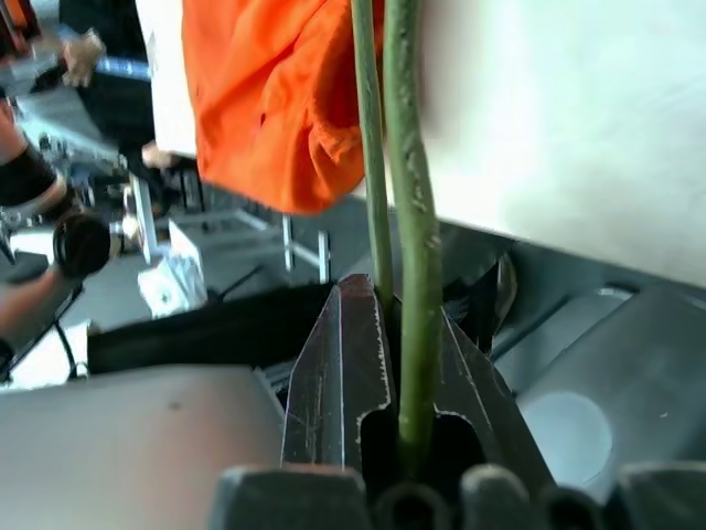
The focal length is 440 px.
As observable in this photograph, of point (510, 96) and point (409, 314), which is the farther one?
point (510, 96)

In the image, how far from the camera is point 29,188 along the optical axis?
37.6 cm

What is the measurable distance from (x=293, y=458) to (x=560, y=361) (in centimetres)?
27.3

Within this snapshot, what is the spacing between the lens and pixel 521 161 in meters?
0.158

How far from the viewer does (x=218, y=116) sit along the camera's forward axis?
0.981 feet

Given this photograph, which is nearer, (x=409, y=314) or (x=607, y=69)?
(x=409, y=314)

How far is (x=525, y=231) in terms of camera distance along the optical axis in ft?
0.541

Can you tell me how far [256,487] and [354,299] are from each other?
0.038 m

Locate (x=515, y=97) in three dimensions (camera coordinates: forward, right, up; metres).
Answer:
(0.151, 0.058, 0.057)

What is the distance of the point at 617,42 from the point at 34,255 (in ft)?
1.450

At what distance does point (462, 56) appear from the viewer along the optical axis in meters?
0.161

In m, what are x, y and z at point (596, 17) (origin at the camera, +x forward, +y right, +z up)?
(0.125, 0.072, 0.071)

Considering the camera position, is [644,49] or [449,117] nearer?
[644,49]

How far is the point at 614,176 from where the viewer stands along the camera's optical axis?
13.7cm

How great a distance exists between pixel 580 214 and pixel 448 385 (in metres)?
0.110

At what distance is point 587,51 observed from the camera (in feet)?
0.426

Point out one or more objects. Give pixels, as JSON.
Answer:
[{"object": "green wire", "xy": [410, 221]}]

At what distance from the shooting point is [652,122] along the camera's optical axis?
0.123m
